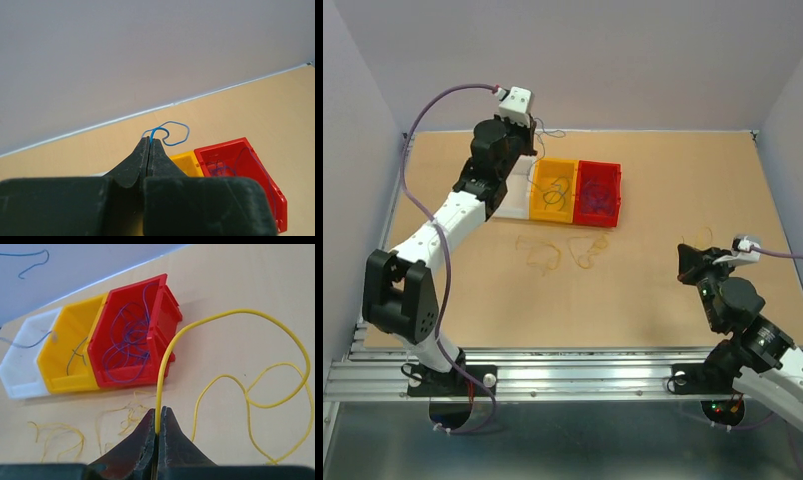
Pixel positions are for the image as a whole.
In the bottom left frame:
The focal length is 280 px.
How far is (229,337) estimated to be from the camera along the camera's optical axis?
1.410 ft

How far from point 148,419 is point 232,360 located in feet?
0.987

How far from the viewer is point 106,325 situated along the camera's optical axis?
0.484 metres

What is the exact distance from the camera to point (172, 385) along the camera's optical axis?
428mm

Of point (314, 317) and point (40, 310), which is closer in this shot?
point (314, 317)

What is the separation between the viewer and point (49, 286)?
0.797 meters

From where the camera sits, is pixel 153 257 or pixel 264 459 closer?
pixel 264 459

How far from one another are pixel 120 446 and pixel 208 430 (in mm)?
281

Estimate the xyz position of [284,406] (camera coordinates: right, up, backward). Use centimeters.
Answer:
(15.1, -5.3, -32.6)

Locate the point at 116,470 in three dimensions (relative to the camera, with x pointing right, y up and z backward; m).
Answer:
(-0.010, -0.027, -0.070)

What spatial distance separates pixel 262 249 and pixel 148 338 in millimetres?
291

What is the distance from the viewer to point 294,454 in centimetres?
29.0

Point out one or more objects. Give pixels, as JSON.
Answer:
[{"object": "yellow cable", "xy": [285, 328]}]

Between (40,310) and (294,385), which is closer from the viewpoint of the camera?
(294,385)

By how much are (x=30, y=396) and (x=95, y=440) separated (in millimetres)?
192

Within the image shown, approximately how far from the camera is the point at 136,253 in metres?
0.689

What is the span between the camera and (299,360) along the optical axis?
35.0 centimetres

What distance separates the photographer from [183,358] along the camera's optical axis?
45.1 centimetres
